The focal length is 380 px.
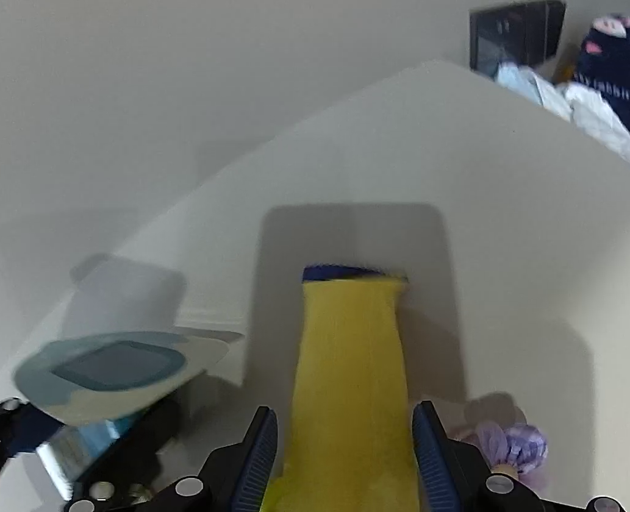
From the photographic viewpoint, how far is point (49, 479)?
14.7cm

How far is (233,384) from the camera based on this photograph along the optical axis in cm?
15.6

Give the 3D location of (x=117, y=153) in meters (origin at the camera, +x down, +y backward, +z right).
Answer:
(-0.064, -0.192, -0.115)

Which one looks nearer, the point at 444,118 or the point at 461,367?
the point at 461,367

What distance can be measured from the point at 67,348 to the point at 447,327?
0.556ft

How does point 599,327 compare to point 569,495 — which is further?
point 599,327

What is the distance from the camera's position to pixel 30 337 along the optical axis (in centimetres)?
21.1

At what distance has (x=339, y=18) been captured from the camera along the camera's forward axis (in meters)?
0.215

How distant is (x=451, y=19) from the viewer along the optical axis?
0.257 metres

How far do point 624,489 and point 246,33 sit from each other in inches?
11.60

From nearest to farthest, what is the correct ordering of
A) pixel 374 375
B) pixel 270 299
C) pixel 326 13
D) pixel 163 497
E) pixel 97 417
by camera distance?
pixel 163 497, pixel 97 417, pixel 374 375, pixel 270 299, pixel 326 13

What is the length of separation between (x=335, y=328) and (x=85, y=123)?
17.3 cm

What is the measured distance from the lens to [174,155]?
217 millimetres

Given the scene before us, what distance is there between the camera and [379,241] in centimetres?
18.1

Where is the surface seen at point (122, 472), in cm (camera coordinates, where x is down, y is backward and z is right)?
(6.5, -9.3, -6.4)

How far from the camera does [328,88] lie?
0.819ft

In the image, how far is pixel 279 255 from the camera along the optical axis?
19.0 cm

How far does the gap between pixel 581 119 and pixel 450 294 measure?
28.1 cm

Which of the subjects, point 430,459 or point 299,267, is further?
point 299,267

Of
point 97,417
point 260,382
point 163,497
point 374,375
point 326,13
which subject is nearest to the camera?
point 163,497

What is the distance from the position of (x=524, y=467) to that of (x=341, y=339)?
7.9cm

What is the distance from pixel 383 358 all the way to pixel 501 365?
5.4 cm

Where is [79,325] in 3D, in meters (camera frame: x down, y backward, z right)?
(0.037, -0.202, -0.151)
